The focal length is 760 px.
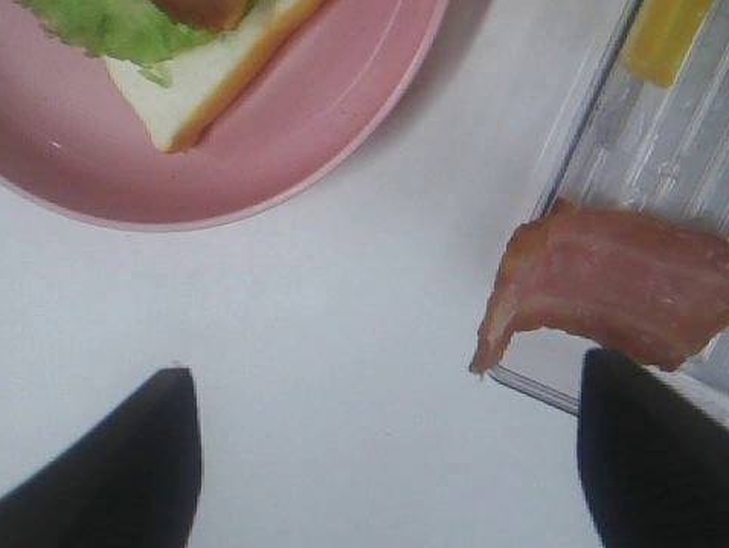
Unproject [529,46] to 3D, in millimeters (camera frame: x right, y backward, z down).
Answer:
(54, -244, -74)

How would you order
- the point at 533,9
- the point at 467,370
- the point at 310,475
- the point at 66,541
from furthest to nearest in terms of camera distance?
the point at 310,475
the point at 467,370
the point at 533,9
the point at 66,541

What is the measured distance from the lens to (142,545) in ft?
0.294

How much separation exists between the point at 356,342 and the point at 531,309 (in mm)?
68

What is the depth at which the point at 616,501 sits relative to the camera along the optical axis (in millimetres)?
98

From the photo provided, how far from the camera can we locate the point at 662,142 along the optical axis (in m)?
0.243

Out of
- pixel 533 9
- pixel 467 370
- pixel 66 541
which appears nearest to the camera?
pixel 66 541

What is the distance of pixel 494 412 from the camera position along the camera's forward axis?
0.912ft

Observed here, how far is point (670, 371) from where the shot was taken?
25.5 cm

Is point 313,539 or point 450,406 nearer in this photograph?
point 450,406

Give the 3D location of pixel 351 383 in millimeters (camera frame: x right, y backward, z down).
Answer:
(-5, -286, 40)

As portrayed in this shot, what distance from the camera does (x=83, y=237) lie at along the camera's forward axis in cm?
29.3

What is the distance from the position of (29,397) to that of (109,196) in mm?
104

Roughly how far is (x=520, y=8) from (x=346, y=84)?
0.202 feet

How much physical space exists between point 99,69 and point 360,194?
102 mm

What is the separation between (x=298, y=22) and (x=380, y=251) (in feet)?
0.274

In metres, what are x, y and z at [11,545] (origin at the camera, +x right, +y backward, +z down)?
(-0.033, -0.075, 0.025)

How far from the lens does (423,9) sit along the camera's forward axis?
0.730 feet

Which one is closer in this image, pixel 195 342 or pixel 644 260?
pixel 644 260

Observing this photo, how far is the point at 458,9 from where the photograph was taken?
0.805ft

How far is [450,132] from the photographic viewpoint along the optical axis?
25.6cm

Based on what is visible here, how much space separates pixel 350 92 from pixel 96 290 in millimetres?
128

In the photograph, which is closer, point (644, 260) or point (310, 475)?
point (644, 260)
